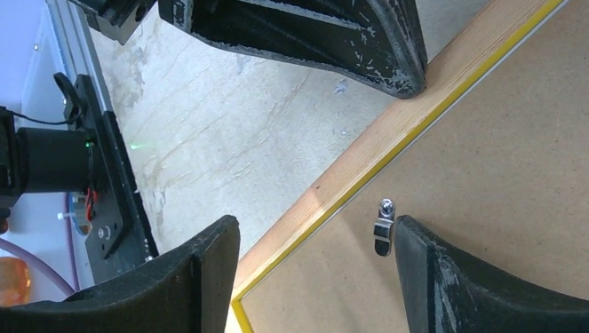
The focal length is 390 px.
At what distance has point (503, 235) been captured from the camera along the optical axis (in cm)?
12.8

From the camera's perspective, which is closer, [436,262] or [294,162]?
[436,262]

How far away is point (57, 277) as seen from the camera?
0.321 metres

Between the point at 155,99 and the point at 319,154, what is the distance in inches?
7.73

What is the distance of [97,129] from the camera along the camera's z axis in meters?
0.406

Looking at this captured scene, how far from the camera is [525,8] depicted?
116mm

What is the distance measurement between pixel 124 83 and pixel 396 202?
32.1 centimetres

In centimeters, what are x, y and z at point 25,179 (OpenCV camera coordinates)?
(-24.0, 1.2, 35.9)

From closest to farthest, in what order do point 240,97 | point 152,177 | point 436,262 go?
point 436,262
point 240,97
point 152,177

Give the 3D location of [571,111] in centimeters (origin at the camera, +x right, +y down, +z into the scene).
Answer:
(8.6, -1.7, 11.4)

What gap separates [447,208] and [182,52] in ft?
0.788

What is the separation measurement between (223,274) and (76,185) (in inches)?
13.19

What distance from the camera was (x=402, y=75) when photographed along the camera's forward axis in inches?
5.02

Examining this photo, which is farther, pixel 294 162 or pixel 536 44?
pixel 294 162

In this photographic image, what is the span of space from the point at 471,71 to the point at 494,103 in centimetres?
1.4

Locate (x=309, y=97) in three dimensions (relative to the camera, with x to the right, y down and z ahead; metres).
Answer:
(0.008, -0.037, 0.207)

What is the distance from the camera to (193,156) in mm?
292

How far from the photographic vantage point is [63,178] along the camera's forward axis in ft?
1.257

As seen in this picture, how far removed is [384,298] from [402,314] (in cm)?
1.0

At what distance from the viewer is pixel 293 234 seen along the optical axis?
0.626ft

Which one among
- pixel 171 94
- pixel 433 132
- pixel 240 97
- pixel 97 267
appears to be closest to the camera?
pixel 433 132

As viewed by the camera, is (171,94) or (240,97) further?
(171,94)

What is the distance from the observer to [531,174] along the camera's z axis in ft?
0.401
